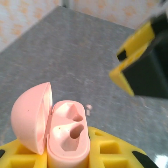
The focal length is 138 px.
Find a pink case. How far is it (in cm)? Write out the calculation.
Pixel: (68, 136)
Opposite edges: (20, 96), (88, 156)
Span in the image = √((88 - 20)² + (156 - 96)²) = 91 px
Actual span ≈ 4.3 cm
Distance from the camera = focal length · actual span / span in the image = 138 · 4.3 / 91 = 6.5 cm
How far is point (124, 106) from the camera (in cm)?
41.1
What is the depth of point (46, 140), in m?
0.066
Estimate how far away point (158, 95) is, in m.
0.144
